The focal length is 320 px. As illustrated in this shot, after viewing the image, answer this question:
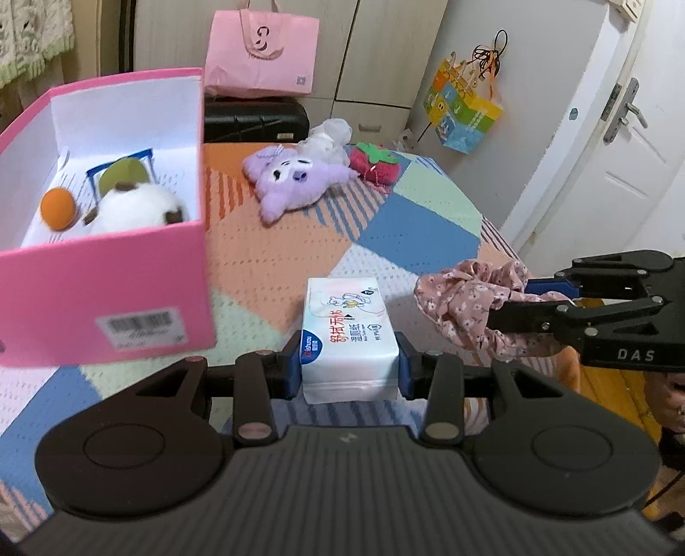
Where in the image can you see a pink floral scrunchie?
[466,299]

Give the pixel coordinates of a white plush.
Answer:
[137,210]

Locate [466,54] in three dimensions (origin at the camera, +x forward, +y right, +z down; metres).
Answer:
(0.853, 0.402, -0.709)

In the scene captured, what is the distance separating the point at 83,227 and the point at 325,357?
0.195 m

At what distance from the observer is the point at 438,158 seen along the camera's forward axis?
1.083 meters

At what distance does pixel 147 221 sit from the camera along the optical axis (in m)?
0.171

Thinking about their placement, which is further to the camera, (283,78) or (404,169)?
(283,78)

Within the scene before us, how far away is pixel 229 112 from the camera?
0.765m

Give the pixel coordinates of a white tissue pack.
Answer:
(348,331)

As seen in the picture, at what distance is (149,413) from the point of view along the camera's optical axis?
0.057m

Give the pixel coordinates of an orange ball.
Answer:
(58,208)

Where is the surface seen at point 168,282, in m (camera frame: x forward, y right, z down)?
(0.134, -0.084, 0.008)

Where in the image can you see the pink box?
[107,265]

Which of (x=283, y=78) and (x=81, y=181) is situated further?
(x=283, y=78)

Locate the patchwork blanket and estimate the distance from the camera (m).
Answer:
(410, 239), 0.330 m

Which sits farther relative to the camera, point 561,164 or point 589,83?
point 561,164

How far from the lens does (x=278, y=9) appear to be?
720mm

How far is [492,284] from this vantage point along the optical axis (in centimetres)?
17.8

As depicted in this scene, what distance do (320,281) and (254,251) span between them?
10.7 centimetres

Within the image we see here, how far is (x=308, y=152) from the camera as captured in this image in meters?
0.336

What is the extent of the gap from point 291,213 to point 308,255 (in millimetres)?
59

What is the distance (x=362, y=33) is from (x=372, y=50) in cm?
7.8

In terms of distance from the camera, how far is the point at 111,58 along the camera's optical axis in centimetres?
71.0
